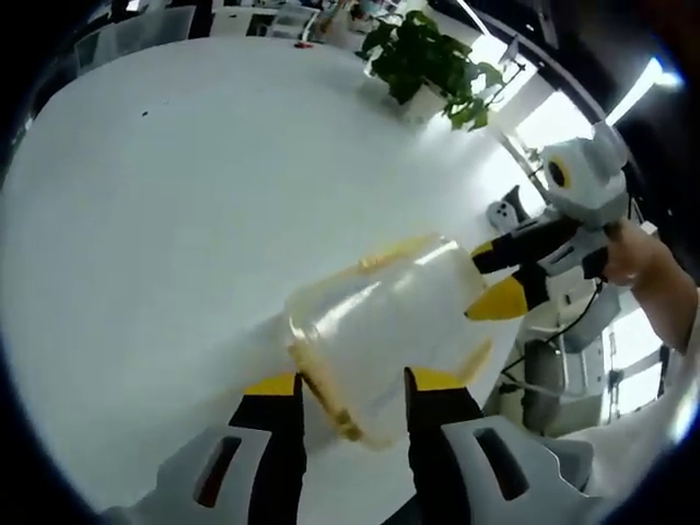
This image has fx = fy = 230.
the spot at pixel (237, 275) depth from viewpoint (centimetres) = 17.6
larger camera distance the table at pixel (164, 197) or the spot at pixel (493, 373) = spot at pixel (493, 373)
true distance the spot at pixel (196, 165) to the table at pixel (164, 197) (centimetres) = 5.3
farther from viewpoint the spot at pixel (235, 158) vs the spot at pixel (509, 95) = spot at pixel (509, 95)
